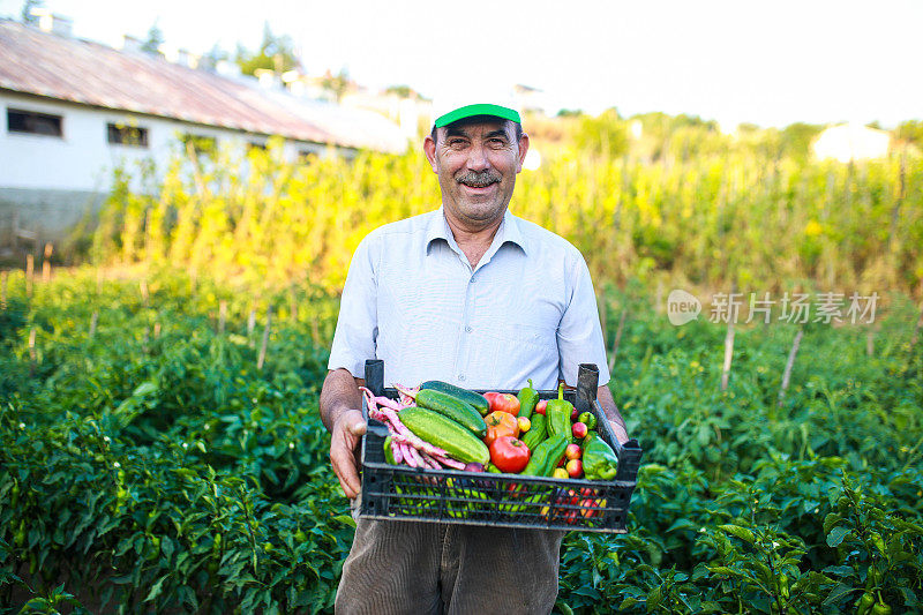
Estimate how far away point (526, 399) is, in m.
2.004
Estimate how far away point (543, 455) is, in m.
1.742
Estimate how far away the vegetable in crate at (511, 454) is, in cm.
172.5
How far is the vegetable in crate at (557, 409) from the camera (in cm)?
190.9
